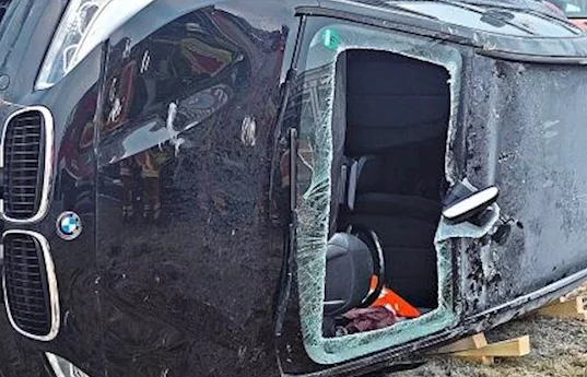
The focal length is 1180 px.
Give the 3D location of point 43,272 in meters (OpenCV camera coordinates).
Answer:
(-0.83, 0.28, 3.88)

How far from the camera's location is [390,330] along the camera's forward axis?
15.8ft

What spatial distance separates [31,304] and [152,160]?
0.64 m

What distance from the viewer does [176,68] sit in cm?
401

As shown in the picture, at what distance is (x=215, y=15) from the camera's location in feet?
13.5

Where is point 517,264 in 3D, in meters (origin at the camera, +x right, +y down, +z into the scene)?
(0.98, 0.34, 5.22)

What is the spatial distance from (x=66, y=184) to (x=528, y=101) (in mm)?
2199

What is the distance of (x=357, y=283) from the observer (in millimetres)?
5095

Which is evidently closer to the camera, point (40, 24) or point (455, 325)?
point (40, 24)

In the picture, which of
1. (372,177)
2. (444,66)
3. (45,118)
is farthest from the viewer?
(372,177)

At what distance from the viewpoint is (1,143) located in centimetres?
388

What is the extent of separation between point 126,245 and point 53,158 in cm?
39

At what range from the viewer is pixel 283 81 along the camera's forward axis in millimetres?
4232

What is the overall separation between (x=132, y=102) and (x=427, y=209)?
199 cm

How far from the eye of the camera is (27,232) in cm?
386

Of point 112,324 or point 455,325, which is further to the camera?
point 455,325

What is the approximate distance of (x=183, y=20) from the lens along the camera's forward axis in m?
4.03

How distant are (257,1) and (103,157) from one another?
84 centimetres

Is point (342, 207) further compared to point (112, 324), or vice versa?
point (342, 207)

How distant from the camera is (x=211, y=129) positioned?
13.3ft

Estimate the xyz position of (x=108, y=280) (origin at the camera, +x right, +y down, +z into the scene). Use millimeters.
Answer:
(-621, 309, 3935)

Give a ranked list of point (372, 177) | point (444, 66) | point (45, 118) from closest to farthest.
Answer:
point (45, 118), point (444, 66), point (372, 177)

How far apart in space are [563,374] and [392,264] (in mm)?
935
